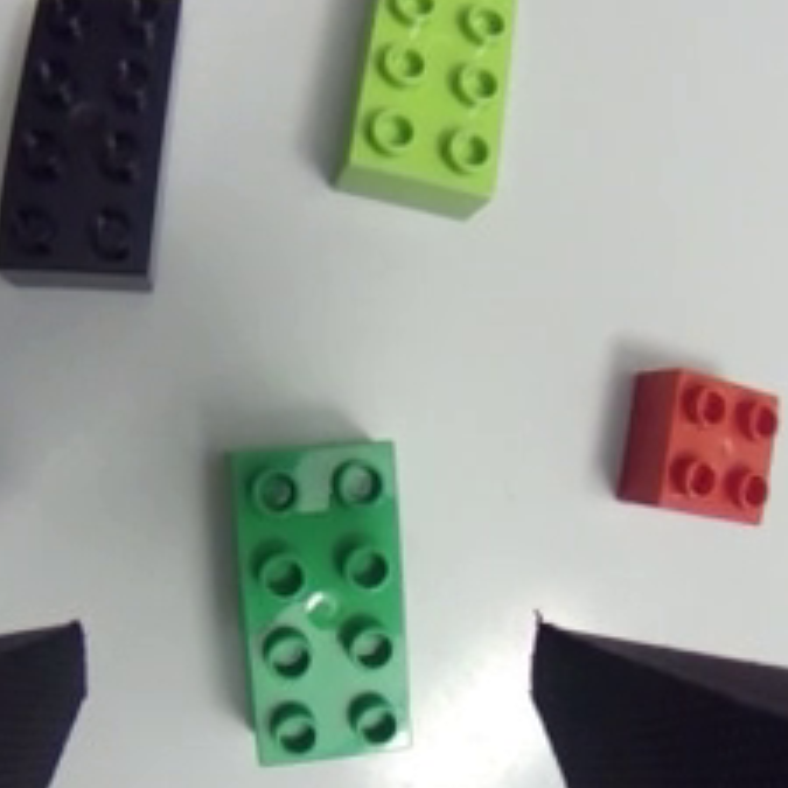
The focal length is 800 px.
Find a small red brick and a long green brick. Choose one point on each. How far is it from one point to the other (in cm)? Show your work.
Small red brick: pixel (702, 443), depth: about 16.4 cm
Long green brick: pixel (323, 593), depth: about 15.1 cm
Difference in the image plane: about 8.9 cm
Depth difference = 16.4 - 15.1 = 1.3 cm
Distance = sqrt(difference in the image plane^2 + depth difference^2) = sqrt(8.9^2 + 1.3^2) = 9.0 cm
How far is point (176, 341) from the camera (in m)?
0.165
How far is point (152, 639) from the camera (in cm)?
16.5
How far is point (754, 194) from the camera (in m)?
0.186
